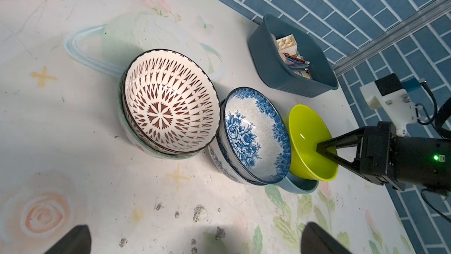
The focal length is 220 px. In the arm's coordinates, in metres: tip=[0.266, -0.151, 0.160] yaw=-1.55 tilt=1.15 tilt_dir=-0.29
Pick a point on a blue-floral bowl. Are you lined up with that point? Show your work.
Blue-floral bowl: at (252, 130)
Going straight down, the gripper lands at: (102, 244)
Gap right in the image: about 0.182 m
Gap up in the image: about 0.141 m
Image right, in the arm's axes = (cos(yaw), sin(yaw)) = (cos(-1.55), sin(-1.55)) = (0.021, -1.000)
Image up, in the arm's axes = (-sin(yaw), cos(yaw)) = (1.000, 0.021)
Move = gap right * image right + gap up * image up = 0.182 * (0.021, -1.000) + 0.141 * (1.000, 0.021) = (0.145, -0.179) m
Goal = tip + move = (0.266, -0.151) + (0.145, -0.179) = (0.411, -0.330) m
Distance to move = sqrt(0.145^2 + (-0.179)^2) = 0.230 m
Lined up (within 0.02 m)? 0.230 >= 0.02, so no
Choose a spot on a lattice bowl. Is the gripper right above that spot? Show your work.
Lattice bowl: at (170, 94)
Going straight down, the gripper lands at: (102, 244)
Gap right in the image: about 0.041 m
Gap up in the image: about 0.154 m
Image right, in the arm's axes = (cos(yaw), sin(yaw)) = (cos(-1.55), sin(-1.55)) = (0.021, -1.000)
Image up, in the arm's axes = (-sin(yaw), cos(yaw)) = (1.000, 0.021)
Move = gap right * image right + gap up * image up = 0.041 * (0.021, -1.000) + 0.154 * (1.000, 0.021) = (0.155, -0.038) m
Goal = tip + move = (0.266, -0.151) + (0.155, -0.038) = (0.421, -0.189) m
Distance to move = sqrt(0.155^2 + (-0.038)^2) = 0.160 m
Lined up (within 0.02 m)? 0.160 >= 0.02, so no
